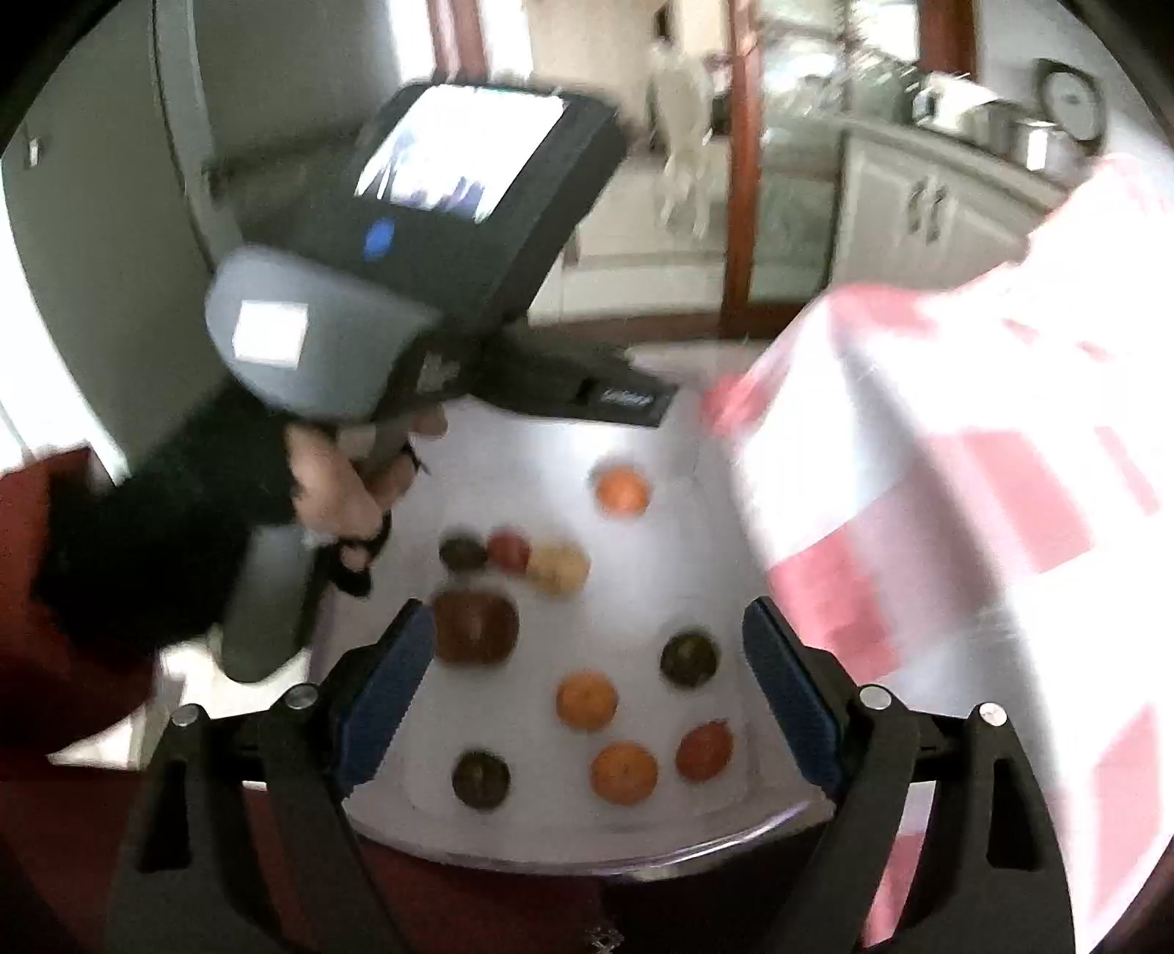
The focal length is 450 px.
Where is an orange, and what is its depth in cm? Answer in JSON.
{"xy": [623, 489], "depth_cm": 40.4}
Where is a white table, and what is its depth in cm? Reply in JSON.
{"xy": [660, 573], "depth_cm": 37.0}
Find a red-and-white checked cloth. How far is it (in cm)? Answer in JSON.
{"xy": [954, 514], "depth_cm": 11.6}
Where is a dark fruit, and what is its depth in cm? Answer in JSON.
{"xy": [462, 552], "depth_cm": 37.2}
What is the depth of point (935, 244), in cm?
63.5
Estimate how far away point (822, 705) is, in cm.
6.9
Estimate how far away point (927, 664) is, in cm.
10.9
